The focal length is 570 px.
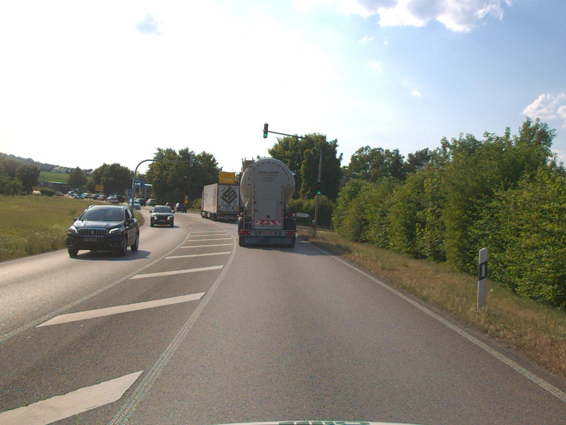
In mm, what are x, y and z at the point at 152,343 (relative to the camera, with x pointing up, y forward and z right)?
(-1452, 6715, -1520)

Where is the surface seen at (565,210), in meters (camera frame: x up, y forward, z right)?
(0.03, 10.09, 5.04)

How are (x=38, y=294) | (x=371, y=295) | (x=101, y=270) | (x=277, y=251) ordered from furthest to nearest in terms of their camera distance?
(x=277, y=251)
(x=101, y=270)
(x=371, y=295)
(x=38, y=294)

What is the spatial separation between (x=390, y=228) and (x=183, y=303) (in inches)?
647

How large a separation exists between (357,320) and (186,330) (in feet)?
8.17

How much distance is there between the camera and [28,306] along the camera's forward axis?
356 inches

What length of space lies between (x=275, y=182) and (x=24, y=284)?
14.6 metres

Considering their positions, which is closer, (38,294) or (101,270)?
(38,294)

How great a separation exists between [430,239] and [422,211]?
99 centimetres

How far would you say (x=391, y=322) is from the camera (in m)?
8.20

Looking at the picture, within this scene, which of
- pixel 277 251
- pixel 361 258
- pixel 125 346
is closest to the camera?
pixel 125 346

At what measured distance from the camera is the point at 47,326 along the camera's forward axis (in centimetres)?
753

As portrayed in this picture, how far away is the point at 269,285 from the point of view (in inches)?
481

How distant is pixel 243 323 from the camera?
25.9ft

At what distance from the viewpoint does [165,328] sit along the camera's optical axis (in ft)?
24.5

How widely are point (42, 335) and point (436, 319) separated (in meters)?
5.37

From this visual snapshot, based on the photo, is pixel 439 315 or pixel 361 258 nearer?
pixel 439 315

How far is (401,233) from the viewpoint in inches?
864

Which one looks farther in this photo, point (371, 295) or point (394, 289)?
point (394, 289)

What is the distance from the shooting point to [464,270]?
50.4ft

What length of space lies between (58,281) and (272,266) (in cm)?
625

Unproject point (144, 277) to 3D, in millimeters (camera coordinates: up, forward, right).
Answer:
(-1400, 13080, -3151)

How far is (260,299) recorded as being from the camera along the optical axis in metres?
10.2
